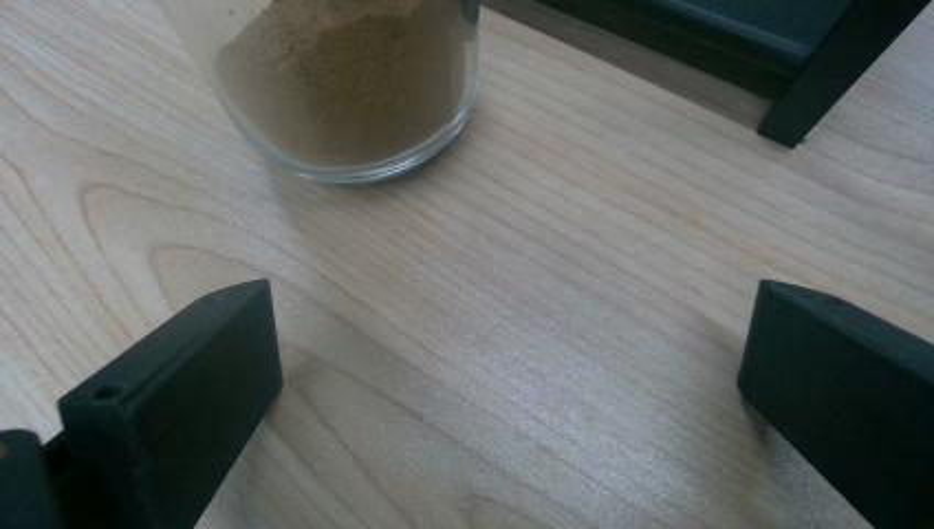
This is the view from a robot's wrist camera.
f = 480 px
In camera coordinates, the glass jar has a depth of 77 mm.
